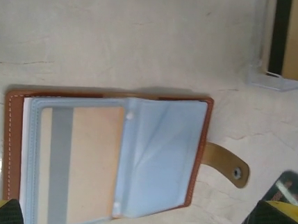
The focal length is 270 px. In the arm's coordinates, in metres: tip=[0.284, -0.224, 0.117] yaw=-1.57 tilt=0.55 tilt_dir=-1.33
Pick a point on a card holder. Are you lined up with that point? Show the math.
Card holder: at (112, 160)
Going straight down, the gripper lands at: (61, 129)
Error right in the image: about 0.032 m
Error up in the image: about -0.029 m
Image right, in the arm's axes = (cos(yaw), sin(yaw)) = (cos(-1.57), sin(-1.57)) = (0.001, -1.000)
Image up, in the arm's axes = (-sin(yaw), cos(yaw)) = (1.000, 0.001)
Move = error right * image right + error up * image up = 0.032 * (0.001, -1.000) + (-0.029) * (1.000, 0.001) = (-0.029, -0.032) m
New position = tip + move = (0.284, -0.224) + (-0.029, -0.032) = (0.255, -0.256) m
Length of the move = sqrt((-0.029)^2 + (-0.032)^2) = 0.043 m
Lined up (within 0.02 m)? 0.043 >= 0.02, so no
